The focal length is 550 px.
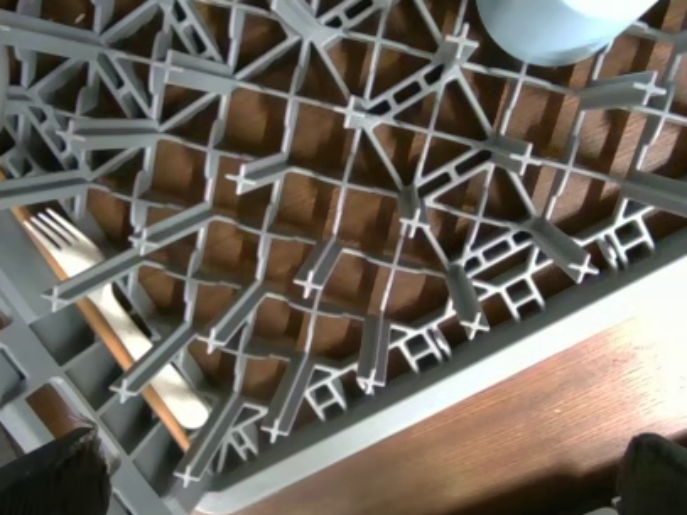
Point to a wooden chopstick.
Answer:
[125,362]

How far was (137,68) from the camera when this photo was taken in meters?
0.312

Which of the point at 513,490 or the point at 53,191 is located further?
the point at 513,490

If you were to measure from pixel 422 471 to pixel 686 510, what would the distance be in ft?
1.026

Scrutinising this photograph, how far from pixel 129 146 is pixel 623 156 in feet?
0.913

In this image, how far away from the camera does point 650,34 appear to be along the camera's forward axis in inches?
11.01

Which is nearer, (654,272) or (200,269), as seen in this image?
(654,272)

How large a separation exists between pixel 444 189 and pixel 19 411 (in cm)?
24.2

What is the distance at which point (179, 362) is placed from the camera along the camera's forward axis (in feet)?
1.134

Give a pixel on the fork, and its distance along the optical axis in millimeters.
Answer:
(66,235), 323 millimeters

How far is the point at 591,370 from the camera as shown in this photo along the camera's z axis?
1.108 feet

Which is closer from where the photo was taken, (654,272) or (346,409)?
(654,272)

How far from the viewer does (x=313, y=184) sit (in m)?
0.325

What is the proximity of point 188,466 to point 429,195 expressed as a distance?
19.0 cm

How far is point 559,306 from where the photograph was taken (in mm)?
312

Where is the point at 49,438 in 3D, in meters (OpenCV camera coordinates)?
(-0.146, 0.090, 0.276)

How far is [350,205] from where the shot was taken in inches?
12.85

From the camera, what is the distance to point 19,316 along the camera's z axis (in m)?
0.295

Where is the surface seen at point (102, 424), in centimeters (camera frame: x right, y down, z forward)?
(-13.3, 9.3, 30.7)
